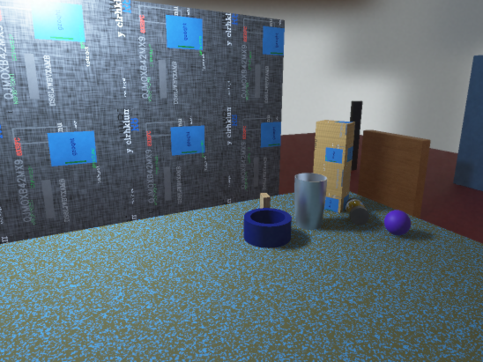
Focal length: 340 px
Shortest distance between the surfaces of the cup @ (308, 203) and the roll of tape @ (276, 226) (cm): 3.6
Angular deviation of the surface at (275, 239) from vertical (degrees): 0
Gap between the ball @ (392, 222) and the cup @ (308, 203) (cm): 13.8
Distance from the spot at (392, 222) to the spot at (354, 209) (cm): 9.5
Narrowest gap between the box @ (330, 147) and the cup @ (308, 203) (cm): 7.7
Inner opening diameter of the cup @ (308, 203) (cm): 7.1
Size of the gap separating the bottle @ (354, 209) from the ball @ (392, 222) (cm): 3.9
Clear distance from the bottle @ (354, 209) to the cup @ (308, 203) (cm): 6.8
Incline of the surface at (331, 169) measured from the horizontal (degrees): 90
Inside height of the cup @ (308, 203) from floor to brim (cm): 11.7
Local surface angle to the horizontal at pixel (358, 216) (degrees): 90
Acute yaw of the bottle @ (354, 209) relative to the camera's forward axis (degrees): 7
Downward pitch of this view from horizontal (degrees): 17
